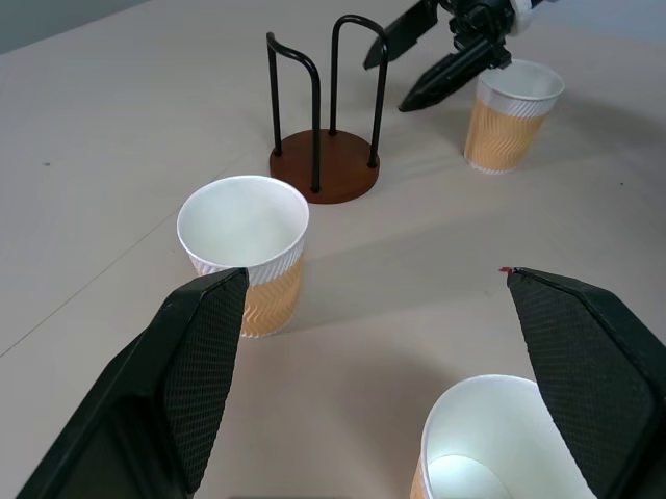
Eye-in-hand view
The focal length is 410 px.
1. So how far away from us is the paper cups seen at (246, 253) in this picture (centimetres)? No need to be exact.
28
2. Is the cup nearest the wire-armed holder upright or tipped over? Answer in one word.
Upright
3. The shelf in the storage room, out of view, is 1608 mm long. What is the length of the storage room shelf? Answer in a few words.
1608 mm
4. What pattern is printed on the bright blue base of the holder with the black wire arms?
The holder's base is not blue but a plain reddish-brown.
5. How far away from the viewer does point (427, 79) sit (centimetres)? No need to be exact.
31
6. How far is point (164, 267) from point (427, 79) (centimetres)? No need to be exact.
25
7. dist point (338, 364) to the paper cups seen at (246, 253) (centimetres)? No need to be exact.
10
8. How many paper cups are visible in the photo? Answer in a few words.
Three cups
